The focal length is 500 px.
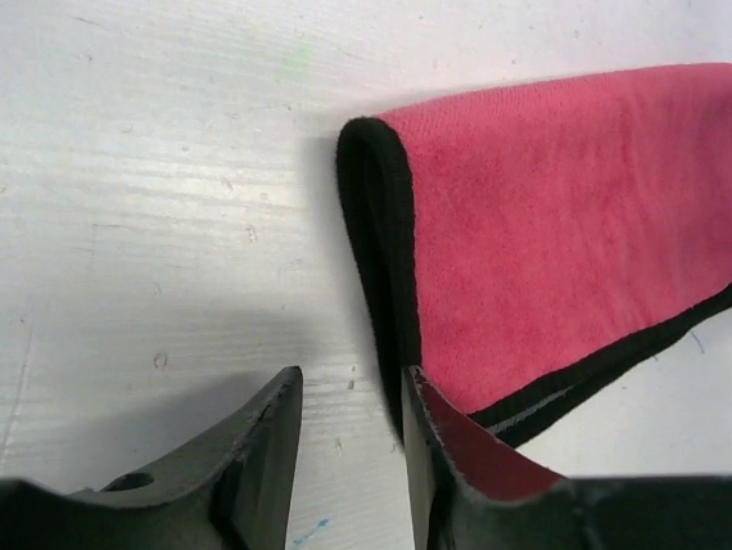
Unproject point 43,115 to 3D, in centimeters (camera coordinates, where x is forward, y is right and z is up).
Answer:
(13.3, -8.4, 4.2)

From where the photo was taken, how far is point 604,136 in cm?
22.7

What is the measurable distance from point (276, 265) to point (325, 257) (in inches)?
0.69

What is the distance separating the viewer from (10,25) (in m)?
0.130

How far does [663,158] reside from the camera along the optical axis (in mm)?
253

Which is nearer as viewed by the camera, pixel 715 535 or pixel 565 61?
pixel 715 535

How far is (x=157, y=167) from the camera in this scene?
0.480ft

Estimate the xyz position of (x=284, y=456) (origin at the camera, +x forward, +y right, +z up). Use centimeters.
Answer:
(11.3, -1.9, -4.1)

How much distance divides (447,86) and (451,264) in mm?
71

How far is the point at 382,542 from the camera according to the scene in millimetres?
184

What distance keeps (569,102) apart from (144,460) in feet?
0.692

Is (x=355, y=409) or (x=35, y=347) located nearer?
(x=35, y=347)

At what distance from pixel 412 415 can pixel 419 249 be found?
0.081 metres

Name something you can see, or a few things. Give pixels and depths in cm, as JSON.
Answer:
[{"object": "towel", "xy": [578, 222], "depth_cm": 22.6}]

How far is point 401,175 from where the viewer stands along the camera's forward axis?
0.543ft

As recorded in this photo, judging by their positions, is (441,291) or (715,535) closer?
(715,535)

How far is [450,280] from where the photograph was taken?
189 mm

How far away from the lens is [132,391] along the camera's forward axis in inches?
5.62
